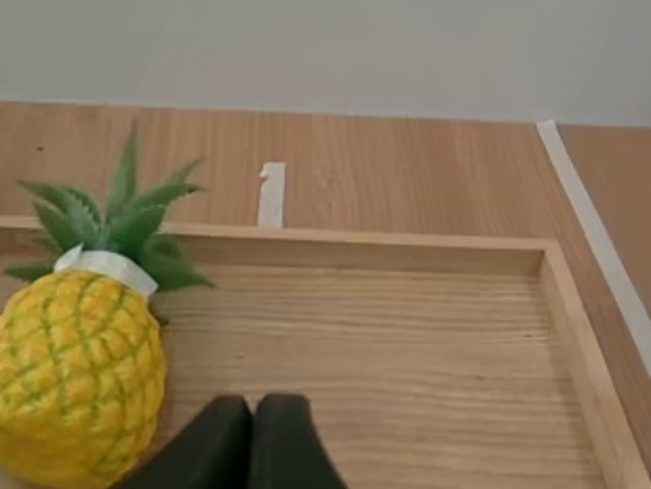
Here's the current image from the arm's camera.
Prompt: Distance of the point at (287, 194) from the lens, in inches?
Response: Depth: 16.7 in.

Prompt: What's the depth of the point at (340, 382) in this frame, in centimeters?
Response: The point at (340, 382) sits about 31.1 cm away.

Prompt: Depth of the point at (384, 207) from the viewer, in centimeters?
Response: Maybe 41.9 cm.

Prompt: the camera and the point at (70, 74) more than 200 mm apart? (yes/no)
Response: yes

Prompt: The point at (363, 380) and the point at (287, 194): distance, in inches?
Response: I get 5.5 in.

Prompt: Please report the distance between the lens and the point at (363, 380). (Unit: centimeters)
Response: The depth is 31.1 cm.

